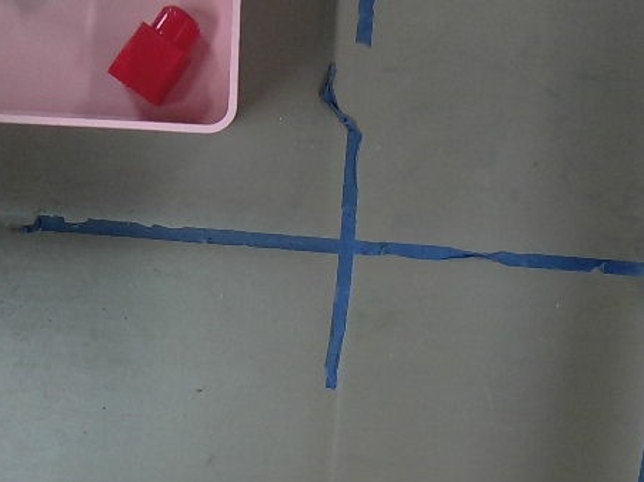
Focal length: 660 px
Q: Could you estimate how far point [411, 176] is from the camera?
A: 44.6 centimeters
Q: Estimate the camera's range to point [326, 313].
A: 45.3 centimeters
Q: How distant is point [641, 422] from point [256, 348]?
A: 28.4 centimeters
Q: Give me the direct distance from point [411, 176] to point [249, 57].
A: 13.1 centimeters
